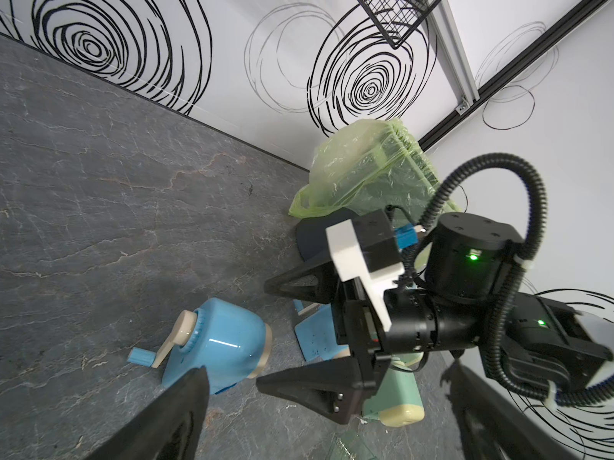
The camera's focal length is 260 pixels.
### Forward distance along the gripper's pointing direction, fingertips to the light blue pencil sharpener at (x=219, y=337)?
0.089 m

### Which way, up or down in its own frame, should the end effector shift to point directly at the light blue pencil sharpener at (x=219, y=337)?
down

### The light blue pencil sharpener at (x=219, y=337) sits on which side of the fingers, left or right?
left

